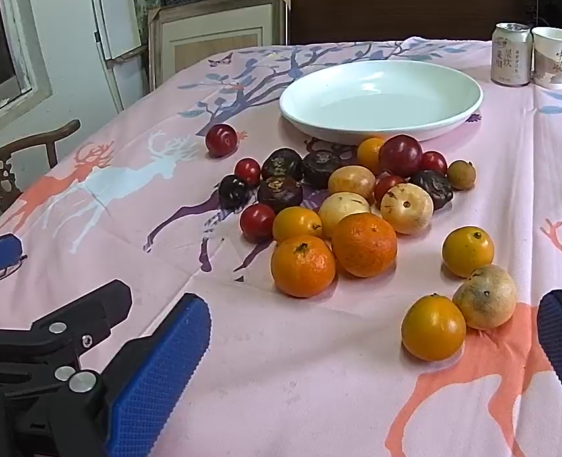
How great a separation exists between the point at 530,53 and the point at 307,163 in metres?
0.397

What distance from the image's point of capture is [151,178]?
47.5 cm

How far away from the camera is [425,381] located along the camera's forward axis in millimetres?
214

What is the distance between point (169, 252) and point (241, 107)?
0.310 metres

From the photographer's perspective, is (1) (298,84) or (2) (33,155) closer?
(1) (298,84)

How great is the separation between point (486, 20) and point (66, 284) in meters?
1.340

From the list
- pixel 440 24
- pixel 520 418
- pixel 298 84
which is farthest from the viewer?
pixel 440 24

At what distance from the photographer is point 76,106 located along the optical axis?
1.394 metres

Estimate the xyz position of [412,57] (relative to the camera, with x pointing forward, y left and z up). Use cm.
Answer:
(65.3, -22.8, 30.7)

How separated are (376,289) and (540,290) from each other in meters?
0.116

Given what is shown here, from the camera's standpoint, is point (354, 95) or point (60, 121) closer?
point (354, 95)

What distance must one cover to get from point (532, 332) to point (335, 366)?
0.411 feet

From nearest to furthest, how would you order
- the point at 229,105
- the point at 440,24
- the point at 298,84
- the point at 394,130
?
the point at 394,130, the point at 298,84, the point at 229,105, the point at 440,24

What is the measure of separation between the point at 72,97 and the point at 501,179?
59.73 inches

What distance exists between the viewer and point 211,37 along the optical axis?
1446 millimetres

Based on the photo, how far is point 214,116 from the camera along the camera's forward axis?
0.594 meters

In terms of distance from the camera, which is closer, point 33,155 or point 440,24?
point 440,24

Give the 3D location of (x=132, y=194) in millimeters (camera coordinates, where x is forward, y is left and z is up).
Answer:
(450, 175, 34)

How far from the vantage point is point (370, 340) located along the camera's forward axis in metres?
0.247

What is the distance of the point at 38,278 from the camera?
35.8 cm

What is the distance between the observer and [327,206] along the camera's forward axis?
32.2 cm

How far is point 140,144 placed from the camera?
0.541 metres

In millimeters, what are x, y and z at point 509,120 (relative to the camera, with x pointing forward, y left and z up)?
(430, -279, 131)
